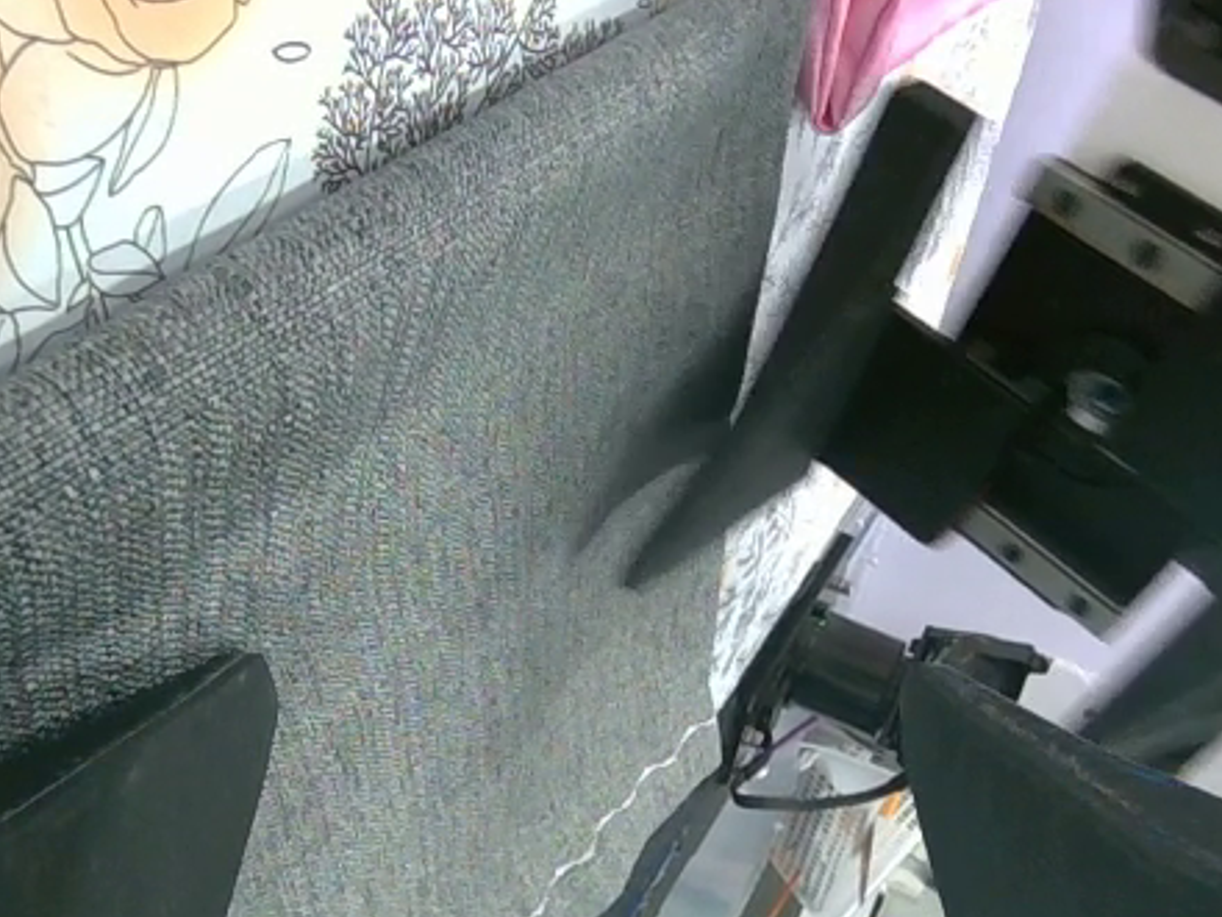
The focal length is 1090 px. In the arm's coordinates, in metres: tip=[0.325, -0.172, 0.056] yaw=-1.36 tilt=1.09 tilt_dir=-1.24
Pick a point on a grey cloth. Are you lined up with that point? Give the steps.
Grey cloth: at (329, 459)
Spot straight below the gripper: (342, 583)
Gap right in the image: about 0.002 m
Gap up in the image: about 0.023 m
Image right, in the arm's axes = (cos(yaw), sin(yaw)) = (cos(-1.36), sin(-1.36)) = (0.209, -0.978)
Image up, in the arm's axes = (-sin(yaw), cos(yaw)) = (0.978, 0.209)
Move = gap right * image right + gap up * image up = 0.002 * (0.209, -0.978) + 0.023 * (0.978, 0.209) = (0.023, 0.003) m
New position = tip + move = (0.325, -0.172) + (0.023, 0.003) = (0.348, -0.169) m
Distance to move = sqrt(0.023^2 + 0.003^2) = 0.023 m
Lined up (within 0.02 m)? 0.023 >= 0.02, so no
